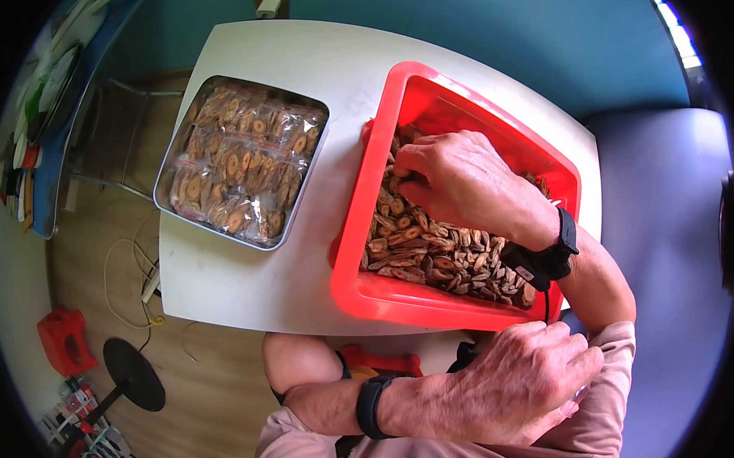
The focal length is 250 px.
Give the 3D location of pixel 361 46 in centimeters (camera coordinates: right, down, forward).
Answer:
(-0.6, -29.2, 31.9)

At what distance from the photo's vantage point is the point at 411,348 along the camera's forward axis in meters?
0.86

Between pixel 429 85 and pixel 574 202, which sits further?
pixel 574 202

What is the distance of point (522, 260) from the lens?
0.734 feet

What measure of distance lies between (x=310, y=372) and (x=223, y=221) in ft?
0.74

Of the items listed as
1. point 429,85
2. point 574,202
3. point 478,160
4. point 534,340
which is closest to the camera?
point 534,340

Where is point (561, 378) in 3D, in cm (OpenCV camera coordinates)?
(11.8, 8.9, 9.3)

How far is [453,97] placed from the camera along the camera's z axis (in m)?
0.21

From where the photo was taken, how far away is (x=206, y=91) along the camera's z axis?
0.25 m

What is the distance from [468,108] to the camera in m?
0.22

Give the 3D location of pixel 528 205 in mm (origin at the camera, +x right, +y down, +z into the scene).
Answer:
(136, -20, 176)

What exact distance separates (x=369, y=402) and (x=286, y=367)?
150 millimetres

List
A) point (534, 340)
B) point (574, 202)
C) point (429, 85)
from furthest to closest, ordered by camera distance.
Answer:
1. point (574, 202)
2. point (429, 85)
3. point (534, 340)

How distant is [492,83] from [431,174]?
0.36 m

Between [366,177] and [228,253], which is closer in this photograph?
[366,177]

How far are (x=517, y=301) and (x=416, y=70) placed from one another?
304 millimetres

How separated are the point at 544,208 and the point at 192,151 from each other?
401 millimetres

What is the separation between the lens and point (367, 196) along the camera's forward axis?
0.18 meters

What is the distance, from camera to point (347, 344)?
0.76m

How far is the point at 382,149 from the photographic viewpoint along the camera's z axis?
0.615 feet

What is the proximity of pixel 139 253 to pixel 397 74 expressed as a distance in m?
0.91

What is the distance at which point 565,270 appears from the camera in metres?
0.17
